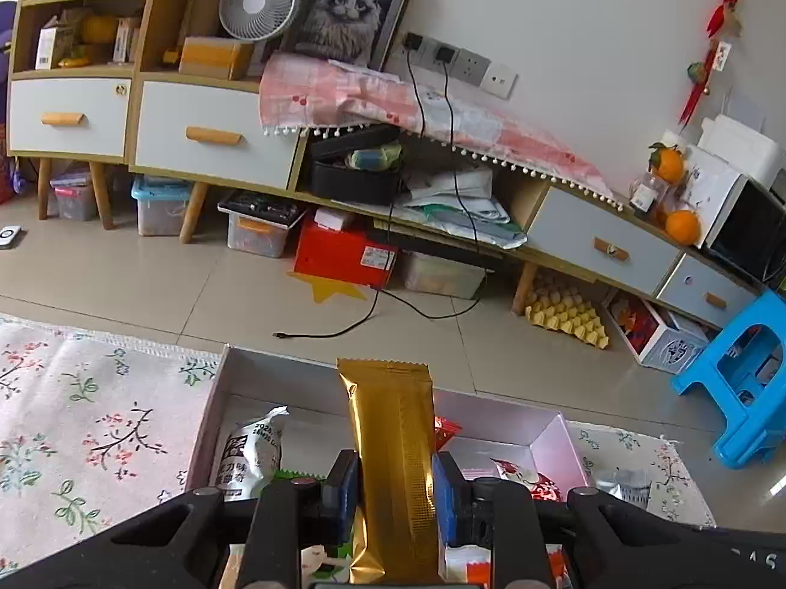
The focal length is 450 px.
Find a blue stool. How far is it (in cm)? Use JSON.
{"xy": [758, 370], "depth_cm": 122.0}
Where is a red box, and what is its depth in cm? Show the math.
Pixel: (344, 250)
Edge pixels: (297, 246), (391, 265)
Size in the image = sqrt((391 - 297)^2 + (265 - 246)^2) = 96 px
Real size: about 22.6 cm
Distance from the camera = focal length * real size / size in the image = 450 * 22.6 / 96 = 105.9 cm
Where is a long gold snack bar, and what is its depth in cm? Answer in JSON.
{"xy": [392, 448], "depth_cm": 15.7}
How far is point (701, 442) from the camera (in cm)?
107.5
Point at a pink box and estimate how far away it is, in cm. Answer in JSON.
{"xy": [553, 430], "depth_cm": 33.3}
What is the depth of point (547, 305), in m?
1.235
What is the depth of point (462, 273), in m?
1.092
